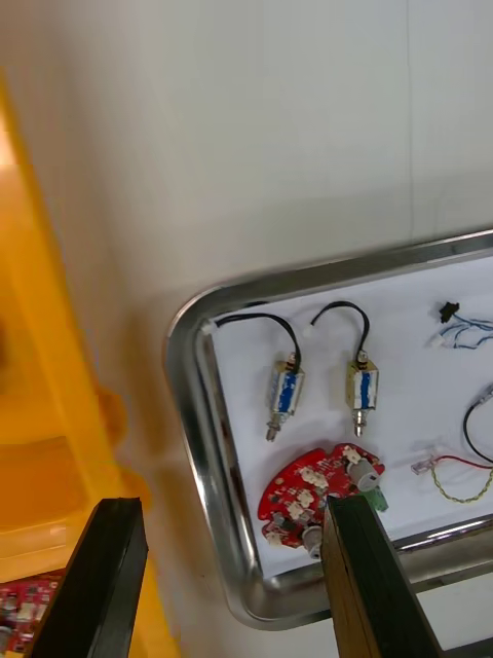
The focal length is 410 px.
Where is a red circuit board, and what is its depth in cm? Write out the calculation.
Location: (300, 495)
Edge pixels: (263, 532), (359, 447)
Size in the image = √((359 - 263)² + (532 - 447)²) = 128 px
Actual size ≈ 8.7 cm
Distance = focal length · actual size / size in the image = 410 · 8.7 / 128 = 27.9 cm
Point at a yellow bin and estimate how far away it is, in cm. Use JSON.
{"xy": [51, 469], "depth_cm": 22.1}
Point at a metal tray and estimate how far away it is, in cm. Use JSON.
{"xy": [190, 364], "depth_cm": 21.3}
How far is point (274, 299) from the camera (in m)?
0.235
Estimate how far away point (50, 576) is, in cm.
26.1
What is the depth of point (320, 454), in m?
0.258
